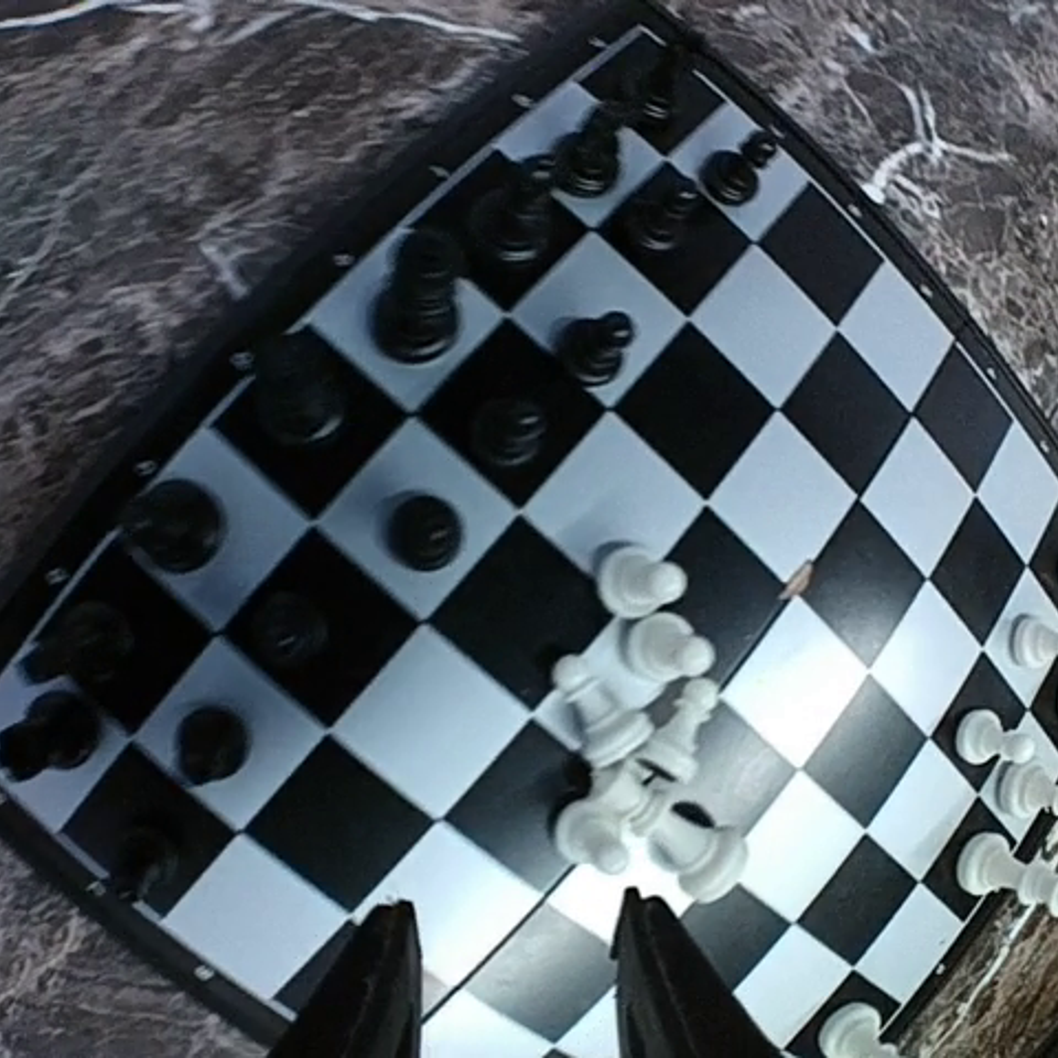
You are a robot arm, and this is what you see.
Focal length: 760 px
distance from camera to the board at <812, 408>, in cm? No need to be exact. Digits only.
18
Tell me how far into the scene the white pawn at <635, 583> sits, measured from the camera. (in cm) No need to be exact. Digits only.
16
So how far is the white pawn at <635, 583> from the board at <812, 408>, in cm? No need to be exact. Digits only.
7
